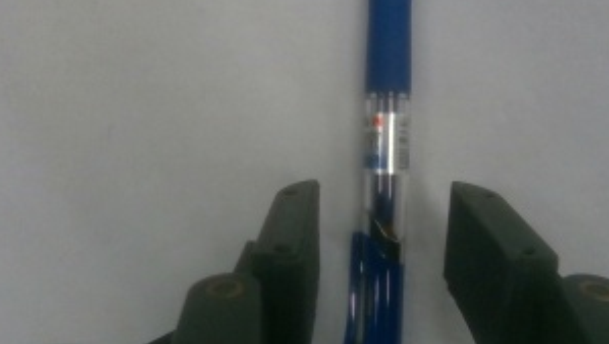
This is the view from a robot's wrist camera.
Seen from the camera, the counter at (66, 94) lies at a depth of 0.128 meters.
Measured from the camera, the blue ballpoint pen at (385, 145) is 0.115 meters away.
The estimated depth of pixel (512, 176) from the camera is 0.118 meters.
